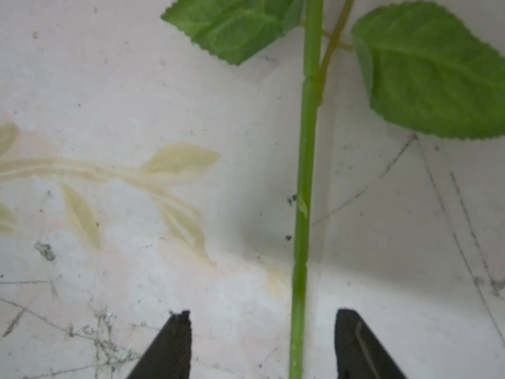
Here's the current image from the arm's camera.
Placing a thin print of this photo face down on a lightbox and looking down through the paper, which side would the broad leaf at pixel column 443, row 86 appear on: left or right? left
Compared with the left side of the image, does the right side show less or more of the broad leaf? more
